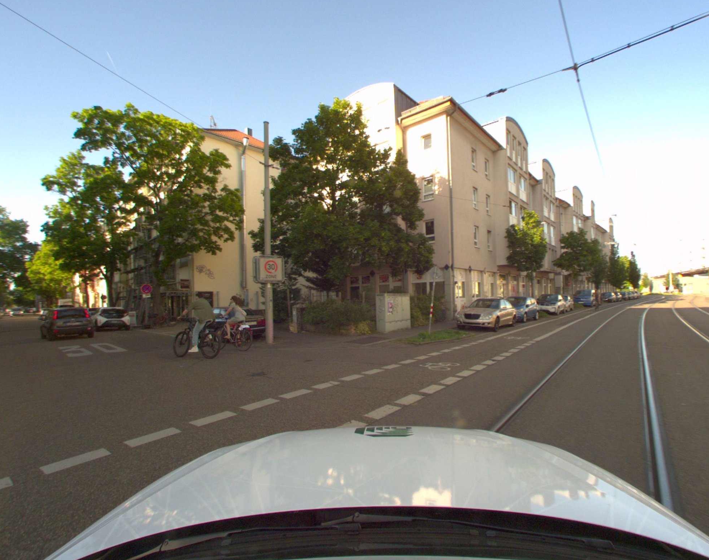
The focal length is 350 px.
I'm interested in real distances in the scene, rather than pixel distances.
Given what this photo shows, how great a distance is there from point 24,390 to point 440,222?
19.2 metres

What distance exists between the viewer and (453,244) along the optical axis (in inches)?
837

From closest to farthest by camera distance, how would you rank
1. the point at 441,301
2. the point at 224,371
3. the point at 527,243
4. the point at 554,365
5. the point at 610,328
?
1. the point at 554,365
2. the point at 224,371
3. the point at 610,328
4. the point at 441,301
5. the point at 527,243

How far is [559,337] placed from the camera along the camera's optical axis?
1146 cm

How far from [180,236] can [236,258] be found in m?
5.01

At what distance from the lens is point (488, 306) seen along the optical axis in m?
17.9

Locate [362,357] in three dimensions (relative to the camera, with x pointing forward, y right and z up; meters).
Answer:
(9.04, 0.26, -2.00)

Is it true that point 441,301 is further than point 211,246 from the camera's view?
No

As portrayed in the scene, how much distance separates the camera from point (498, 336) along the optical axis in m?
12.6

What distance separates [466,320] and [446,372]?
882 cm

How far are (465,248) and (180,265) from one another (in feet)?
73.8

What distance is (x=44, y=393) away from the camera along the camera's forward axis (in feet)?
21.6

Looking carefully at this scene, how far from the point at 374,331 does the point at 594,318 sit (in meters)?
13.4

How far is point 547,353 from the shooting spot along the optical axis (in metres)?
8.34

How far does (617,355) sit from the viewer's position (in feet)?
25.4

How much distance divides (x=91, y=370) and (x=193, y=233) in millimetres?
15662

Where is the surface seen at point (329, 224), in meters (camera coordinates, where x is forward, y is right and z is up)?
(14.73, -0.95, 2.25)

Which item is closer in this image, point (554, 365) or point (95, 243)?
point (554, 365)

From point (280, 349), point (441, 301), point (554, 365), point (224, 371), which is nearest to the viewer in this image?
point (554, 365)

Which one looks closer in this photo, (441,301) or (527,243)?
(441,301)

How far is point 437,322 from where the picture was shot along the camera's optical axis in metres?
18.5

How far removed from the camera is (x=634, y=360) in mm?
7084

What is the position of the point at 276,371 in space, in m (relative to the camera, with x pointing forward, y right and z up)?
(7.63, -1.66, -1.96)
